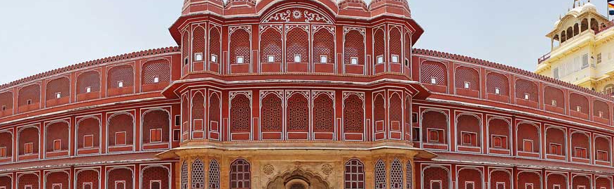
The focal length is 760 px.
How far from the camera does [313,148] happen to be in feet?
105

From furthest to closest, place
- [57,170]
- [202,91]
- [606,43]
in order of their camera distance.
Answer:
1. [606,43]
2. [57,170]
3. [202,91]

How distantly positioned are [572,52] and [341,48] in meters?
37.2

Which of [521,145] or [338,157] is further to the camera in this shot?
[521,145]

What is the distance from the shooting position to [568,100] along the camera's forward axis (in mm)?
43670

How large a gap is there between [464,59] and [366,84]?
7.89m

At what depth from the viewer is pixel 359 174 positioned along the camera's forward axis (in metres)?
32.5

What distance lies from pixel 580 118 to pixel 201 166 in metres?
23.9

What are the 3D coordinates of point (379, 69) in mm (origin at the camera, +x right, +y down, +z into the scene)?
(3206, -1115, 33437)

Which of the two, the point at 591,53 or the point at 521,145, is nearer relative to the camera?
the point at 521,145

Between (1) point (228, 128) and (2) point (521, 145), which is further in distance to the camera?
(2) point (521, 145)

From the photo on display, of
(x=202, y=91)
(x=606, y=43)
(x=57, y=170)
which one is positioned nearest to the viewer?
(x=202, y=91)

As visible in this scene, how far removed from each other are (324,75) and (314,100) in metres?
1.18

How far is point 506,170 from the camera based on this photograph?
129 ft

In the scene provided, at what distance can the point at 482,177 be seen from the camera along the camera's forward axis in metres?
38.0

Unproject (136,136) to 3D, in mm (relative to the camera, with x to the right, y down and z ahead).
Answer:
(-8136, 2005, 36338)

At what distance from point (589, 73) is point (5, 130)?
147 ft

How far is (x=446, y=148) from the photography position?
1461 inches

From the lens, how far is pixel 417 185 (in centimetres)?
3583

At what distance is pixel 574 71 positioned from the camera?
6410 centimetres

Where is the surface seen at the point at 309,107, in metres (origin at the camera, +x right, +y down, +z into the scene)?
(0.11, 0.55, 32.85)

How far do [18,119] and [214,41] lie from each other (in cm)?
1387

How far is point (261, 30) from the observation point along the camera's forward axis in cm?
3360
